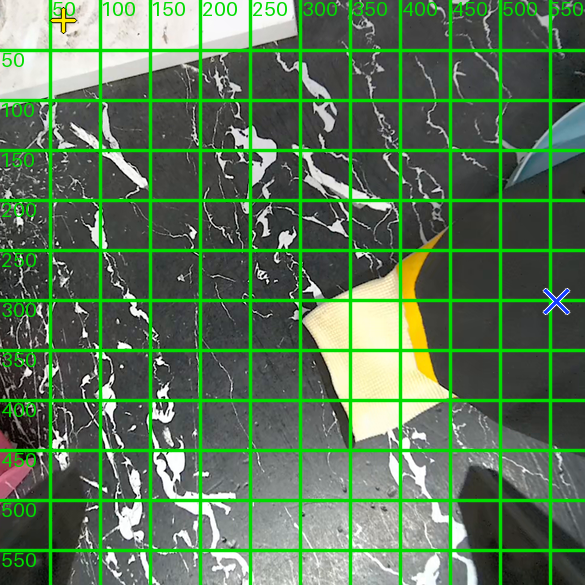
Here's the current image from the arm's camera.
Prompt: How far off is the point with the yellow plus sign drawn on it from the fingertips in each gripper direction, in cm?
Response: left: 15.9 centimetres, up: 10.3 centimetres, forward: 27.9 centimetres

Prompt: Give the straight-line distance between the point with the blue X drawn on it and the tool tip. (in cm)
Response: about 18.0 centimetres

